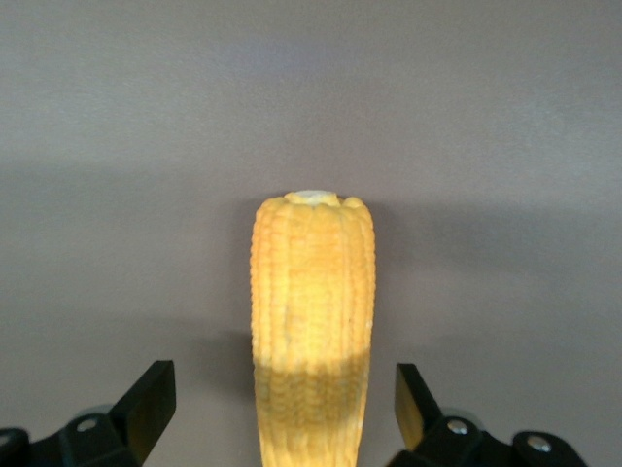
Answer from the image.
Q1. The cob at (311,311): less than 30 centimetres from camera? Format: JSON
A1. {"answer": true}

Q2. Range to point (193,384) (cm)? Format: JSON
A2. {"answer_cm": 19.4}

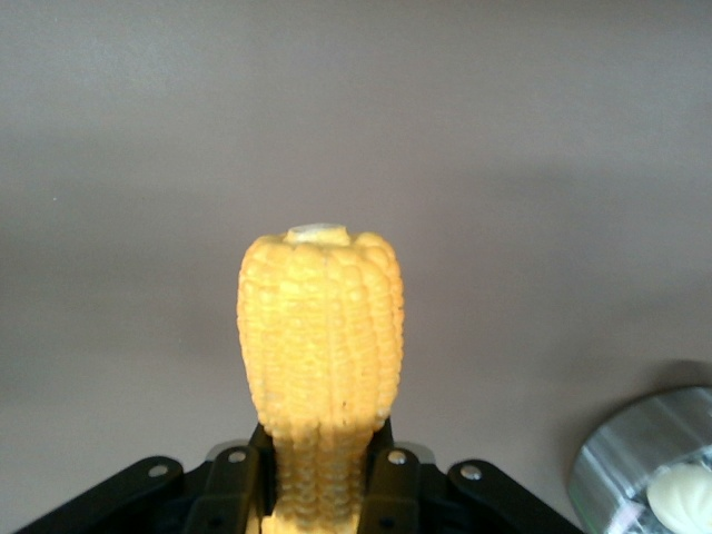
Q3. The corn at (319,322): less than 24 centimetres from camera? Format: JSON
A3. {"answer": true}

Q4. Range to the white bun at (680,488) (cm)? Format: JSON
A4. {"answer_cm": 45.6}

